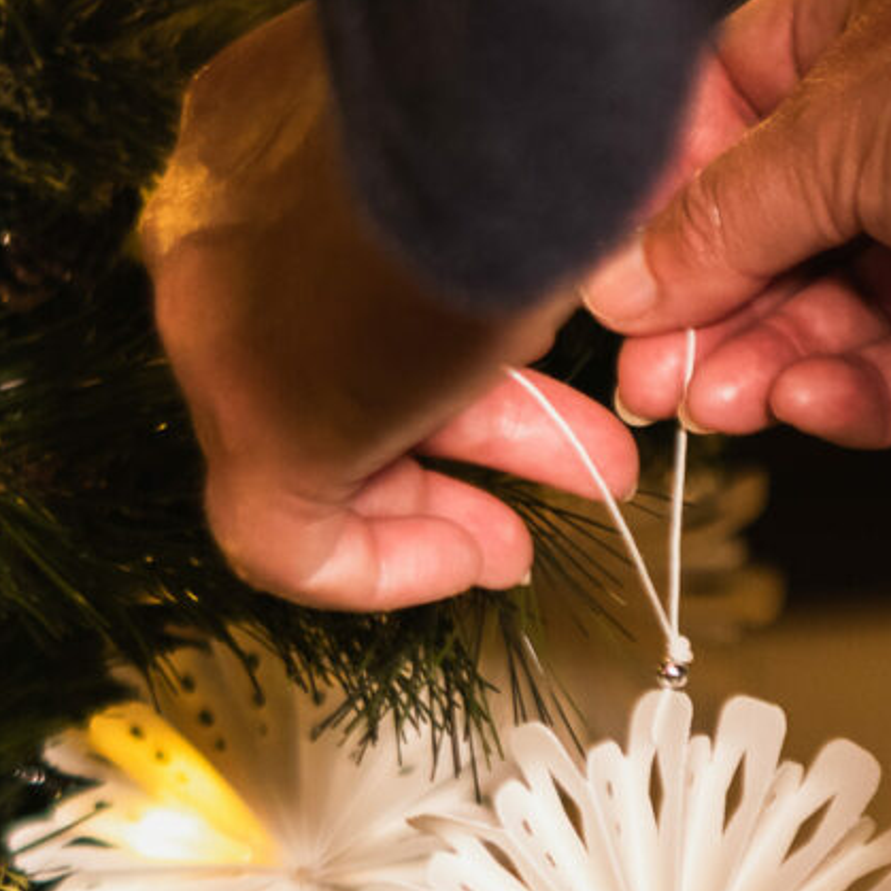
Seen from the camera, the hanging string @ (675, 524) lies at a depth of 41.7 centimeters.
